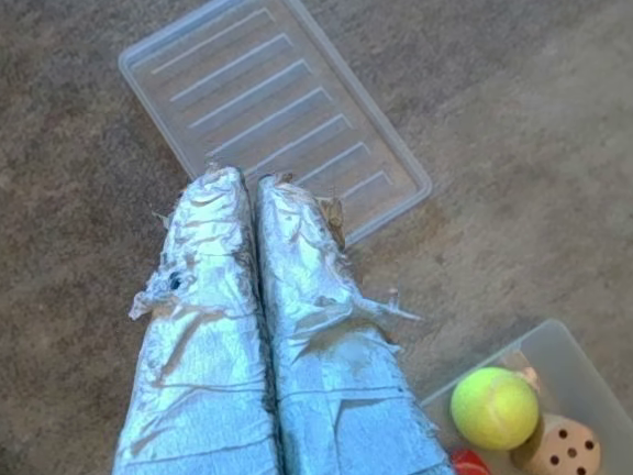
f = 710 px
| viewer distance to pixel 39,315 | 23.9 inches. |
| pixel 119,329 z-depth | 24.2 inches. |
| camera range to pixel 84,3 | 26.9 inches. |
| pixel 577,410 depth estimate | 25.9 inches. |
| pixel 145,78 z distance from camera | 26.4 inches. |
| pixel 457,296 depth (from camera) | 26.2 inches. |
